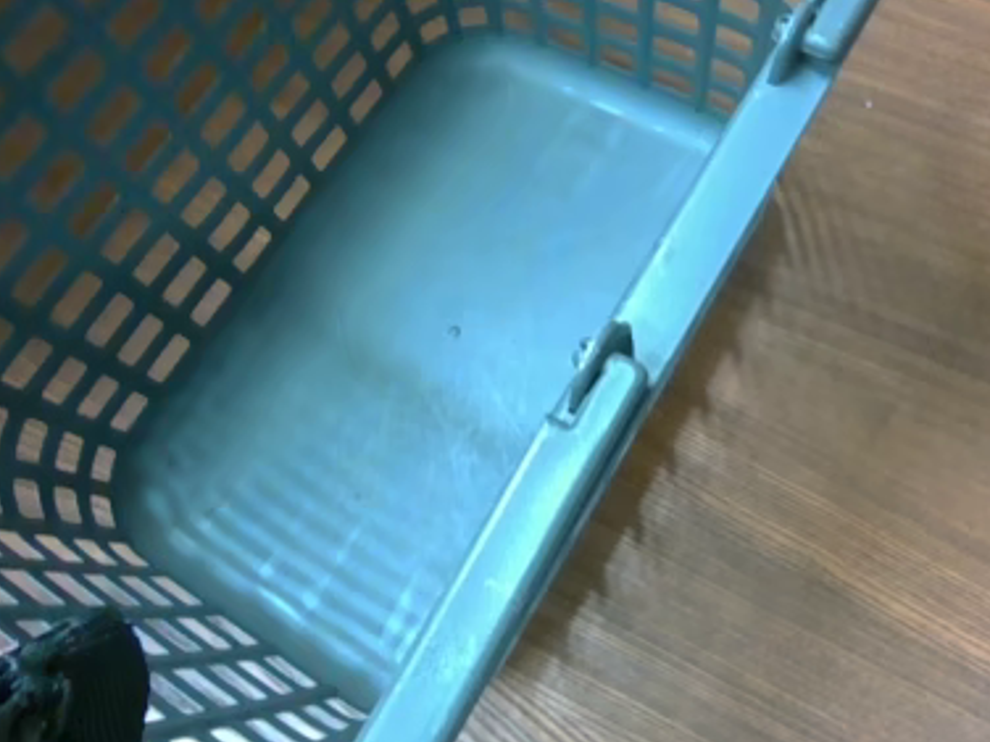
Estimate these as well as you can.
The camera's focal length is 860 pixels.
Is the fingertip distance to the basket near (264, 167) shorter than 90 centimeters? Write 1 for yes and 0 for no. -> 1
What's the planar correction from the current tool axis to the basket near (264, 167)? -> 17.3 centimeters to the left and 3.7 centimeters down
